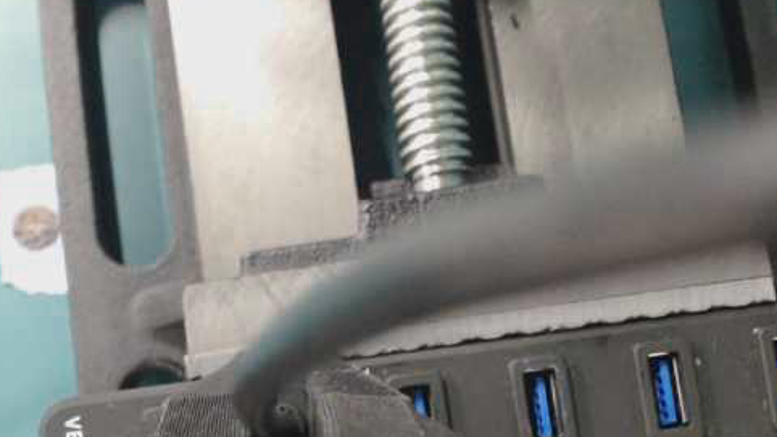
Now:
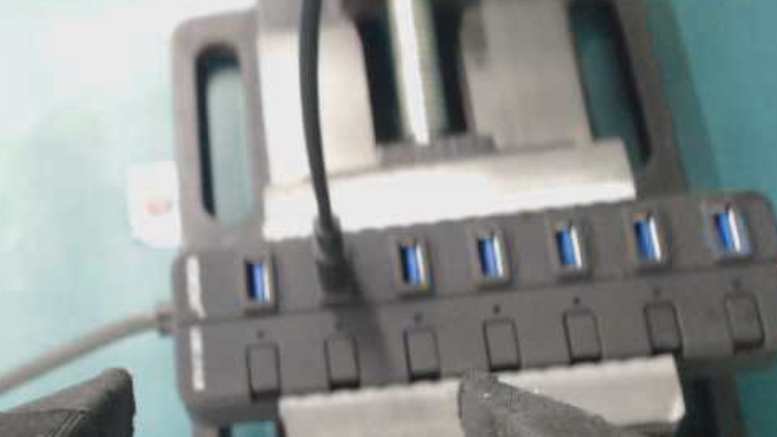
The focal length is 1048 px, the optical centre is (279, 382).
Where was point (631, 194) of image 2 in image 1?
[769, 295]
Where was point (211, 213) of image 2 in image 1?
[113, 251]
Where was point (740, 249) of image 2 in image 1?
out of view
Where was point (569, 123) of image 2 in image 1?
[655, 124]
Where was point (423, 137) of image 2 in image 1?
[431, 176]
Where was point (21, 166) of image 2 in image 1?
out of view
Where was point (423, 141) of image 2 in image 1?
[431, 183]
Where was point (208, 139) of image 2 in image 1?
[104, 122]
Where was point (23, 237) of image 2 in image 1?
out of view
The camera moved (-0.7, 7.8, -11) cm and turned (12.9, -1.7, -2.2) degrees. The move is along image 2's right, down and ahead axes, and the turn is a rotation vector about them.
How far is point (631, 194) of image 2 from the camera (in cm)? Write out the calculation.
In image 1: (769, 295)
Lens distortion: small
With the camera's turn undone = (769, 295) rotated by (-12.9, 1.7, 2.2) degrees = (811, 553)
Disparity in y = 553 - 194 = 359 px
Pixels from centre = 553 - 382 = 171 px
Depth = (focal length × move down - pixels from centre × move ahead) / disparity = (1048 × 7.8 - 171 × (-11)) / 359 = (8174.4 - (-1881)) / 359 = 10055.4 / 359 = 28.0 cm
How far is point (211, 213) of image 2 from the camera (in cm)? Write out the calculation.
In image 1: (113, 251)
Lens distortion: small
With the camera's turn undone = (113, 251) rotated by (-12.9, 1.7, 2.2) degrees = (146, 482)
Disparity in y = 482 - 213 = 269 px
Pixels from centre = 482 - 382 = 100 px
Depth = (focal length × move down - pixels from centre × move ahead) / disparity = (1048 × 7.8 - 100 × (-11)) / 269 = (8174.4 - (-1100)) / 269 = 9274.4 / 269 = 34.5 cm
